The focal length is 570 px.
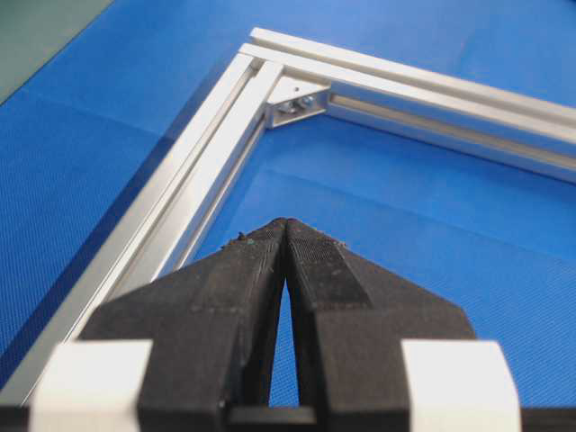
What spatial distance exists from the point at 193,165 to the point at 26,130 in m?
0.104

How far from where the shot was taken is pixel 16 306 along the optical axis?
0.240 meters

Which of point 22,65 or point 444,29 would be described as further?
point 444,29

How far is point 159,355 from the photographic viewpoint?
6.7cm

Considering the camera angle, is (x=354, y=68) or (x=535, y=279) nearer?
(x=535, y=279)

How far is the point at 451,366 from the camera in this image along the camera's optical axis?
2.57 inches

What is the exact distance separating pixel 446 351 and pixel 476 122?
0.267 meters

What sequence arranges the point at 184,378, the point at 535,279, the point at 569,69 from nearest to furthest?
1. the point at 184,378
2. the point at 535,279
3. the point at 569,69

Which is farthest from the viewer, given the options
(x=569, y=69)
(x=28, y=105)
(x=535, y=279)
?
(x=569, y=69)

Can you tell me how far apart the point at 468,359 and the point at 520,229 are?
0.818ft

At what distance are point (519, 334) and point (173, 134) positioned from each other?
19.9 cm

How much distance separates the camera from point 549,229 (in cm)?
29.6

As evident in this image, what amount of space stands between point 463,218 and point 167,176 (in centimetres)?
14.9

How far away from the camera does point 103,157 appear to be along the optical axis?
0.298 m

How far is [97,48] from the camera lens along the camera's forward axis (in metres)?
0.358

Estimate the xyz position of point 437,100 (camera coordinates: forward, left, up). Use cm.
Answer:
(30.9, -8.6, 6.0)

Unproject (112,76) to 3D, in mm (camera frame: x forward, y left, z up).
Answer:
(340, 99, 81)

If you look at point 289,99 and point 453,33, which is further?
point 453,33

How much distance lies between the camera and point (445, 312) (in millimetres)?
75

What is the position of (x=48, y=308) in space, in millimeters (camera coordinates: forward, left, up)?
(241, 97, -40)

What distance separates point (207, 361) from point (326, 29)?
35.4cm

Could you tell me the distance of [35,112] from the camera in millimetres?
316

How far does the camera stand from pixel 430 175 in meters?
0.309
